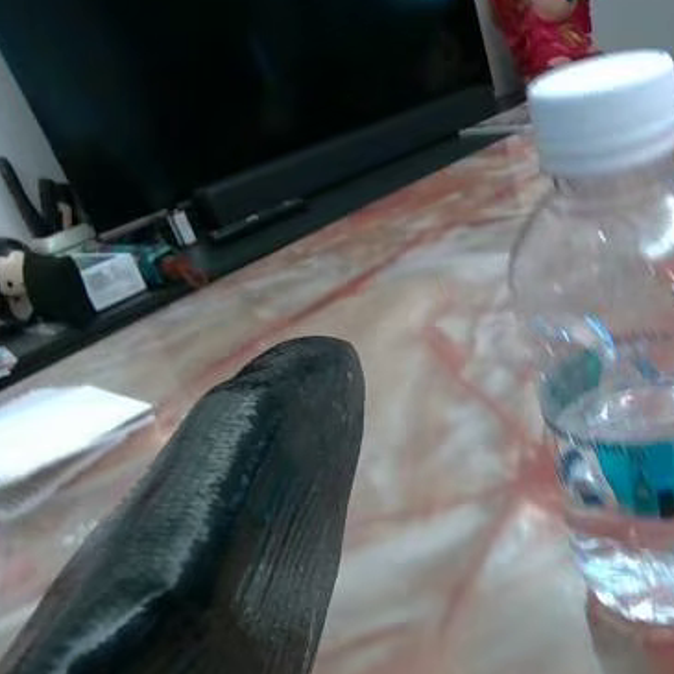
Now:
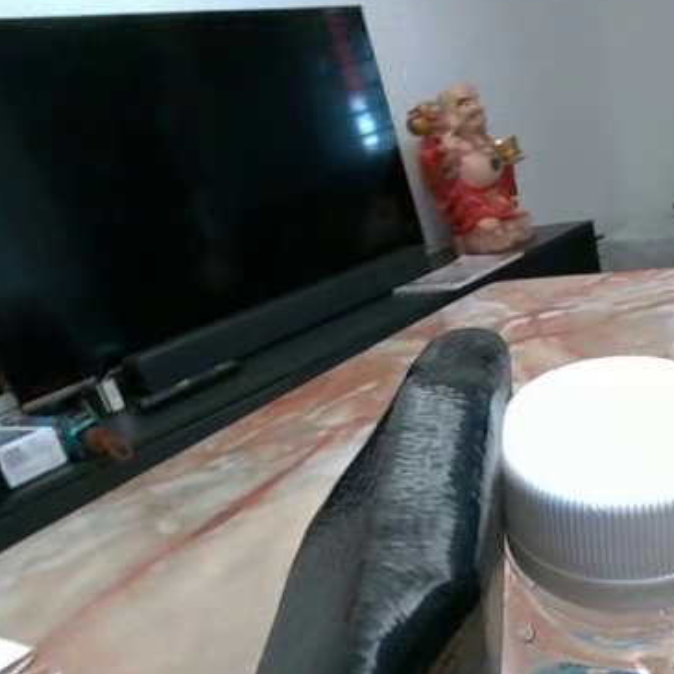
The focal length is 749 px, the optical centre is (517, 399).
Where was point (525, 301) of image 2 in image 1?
hidden
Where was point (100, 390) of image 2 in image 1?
[172, 222]
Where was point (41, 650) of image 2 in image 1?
[163, 408]
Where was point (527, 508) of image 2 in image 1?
moved
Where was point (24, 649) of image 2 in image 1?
[148, 405]
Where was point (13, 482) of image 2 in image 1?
[98, 305]
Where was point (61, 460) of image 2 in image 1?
[141, 287]
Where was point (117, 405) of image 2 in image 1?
[189, 238]
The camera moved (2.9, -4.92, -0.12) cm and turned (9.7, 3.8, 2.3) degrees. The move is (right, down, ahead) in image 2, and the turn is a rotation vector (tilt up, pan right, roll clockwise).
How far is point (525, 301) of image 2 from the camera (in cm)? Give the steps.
Same point in image 1: hidden, so can't triangulate
Depth by eye ≈ 79.0 cm
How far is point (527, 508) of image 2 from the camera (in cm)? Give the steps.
Same point in image 1: it moved, so can't triangulate
Depth by eye ≈ 7.4 cm
